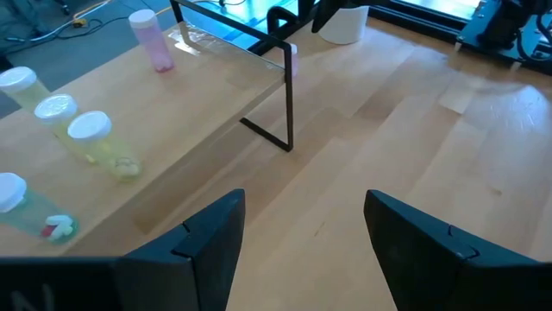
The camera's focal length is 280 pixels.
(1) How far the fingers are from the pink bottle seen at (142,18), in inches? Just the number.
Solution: 11.2
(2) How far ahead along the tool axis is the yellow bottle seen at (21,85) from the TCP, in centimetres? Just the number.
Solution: 14.5
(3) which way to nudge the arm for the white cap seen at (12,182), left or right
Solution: left
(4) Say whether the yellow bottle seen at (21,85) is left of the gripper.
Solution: yes
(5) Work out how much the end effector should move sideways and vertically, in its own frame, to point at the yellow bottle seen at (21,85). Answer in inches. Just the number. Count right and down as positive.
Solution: [-9.0, -1.3]
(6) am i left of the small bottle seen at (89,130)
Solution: no
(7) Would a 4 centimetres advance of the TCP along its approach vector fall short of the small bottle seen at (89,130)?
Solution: yes
